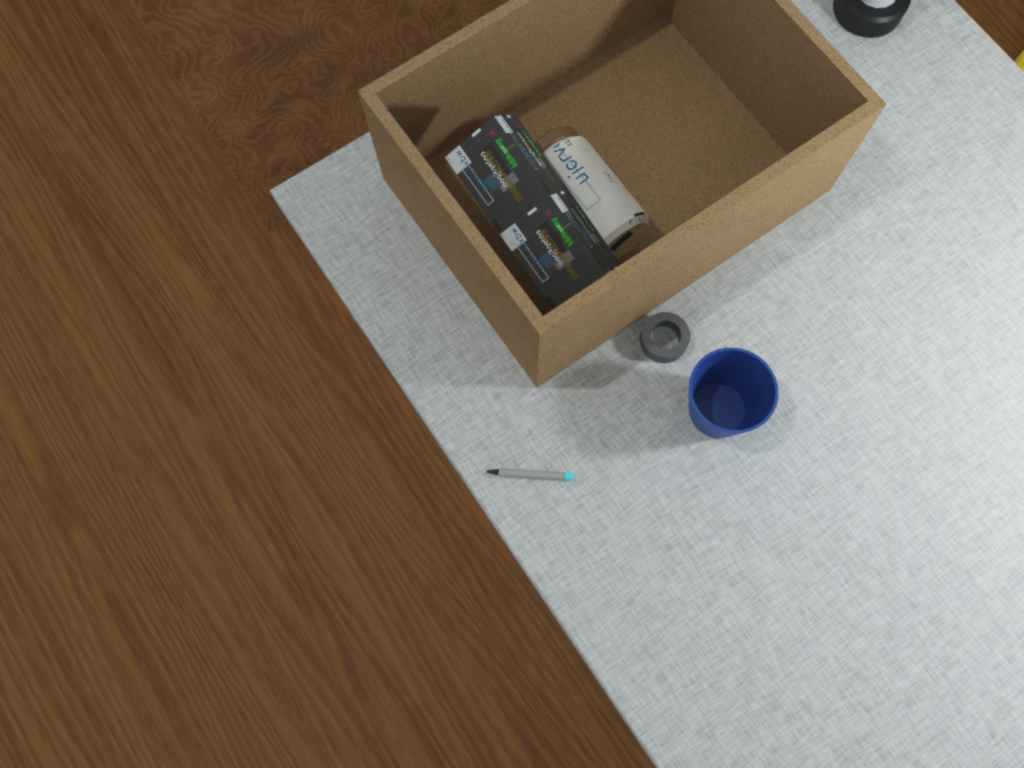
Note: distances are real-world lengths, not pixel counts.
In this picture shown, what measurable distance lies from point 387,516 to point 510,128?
919mm

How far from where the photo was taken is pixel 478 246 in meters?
0.845

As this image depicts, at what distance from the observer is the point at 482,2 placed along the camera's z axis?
1603mm

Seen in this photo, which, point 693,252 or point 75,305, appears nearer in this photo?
point 693,252

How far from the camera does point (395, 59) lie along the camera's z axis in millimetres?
1592

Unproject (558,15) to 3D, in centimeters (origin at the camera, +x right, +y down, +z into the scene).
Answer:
(4.8, -38.2, 97.0)

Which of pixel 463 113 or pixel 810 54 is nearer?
pixel 810 54

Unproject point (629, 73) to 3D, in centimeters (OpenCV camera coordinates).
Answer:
(13.6, -36.0, 108.7)

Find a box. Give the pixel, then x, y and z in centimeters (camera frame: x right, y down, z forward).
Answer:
(532, 209), at (2.0, -16.6, 89.2)

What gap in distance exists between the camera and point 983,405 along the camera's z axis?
973 millimetres

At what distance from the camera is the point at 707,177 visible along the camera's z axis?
1.048 m

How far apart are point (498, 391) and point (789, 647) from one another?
383 millimetres

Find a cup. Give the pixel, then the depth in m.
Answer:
(731, 392), 0.976 m

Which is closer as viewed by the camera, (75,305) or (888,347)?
(888,347)

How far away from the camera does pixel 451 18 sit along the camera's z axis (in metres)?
1.589

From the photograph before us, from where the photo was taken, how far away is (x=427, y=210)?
93.8cm

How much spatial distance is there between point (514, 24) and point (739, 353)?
39.7 cm

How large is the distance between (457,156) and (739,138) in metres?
0.355

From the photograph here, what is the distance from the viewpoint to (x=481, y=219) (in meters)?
1.036
